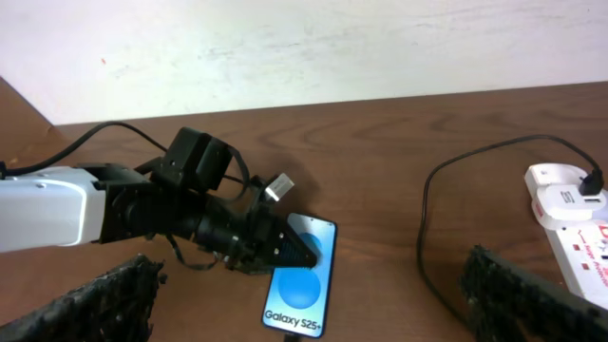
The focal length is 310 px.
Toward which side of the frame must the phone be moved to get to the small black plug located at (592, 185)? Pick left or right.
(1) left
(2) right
2
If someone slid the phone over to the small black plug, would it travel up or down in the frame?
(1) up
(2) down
1
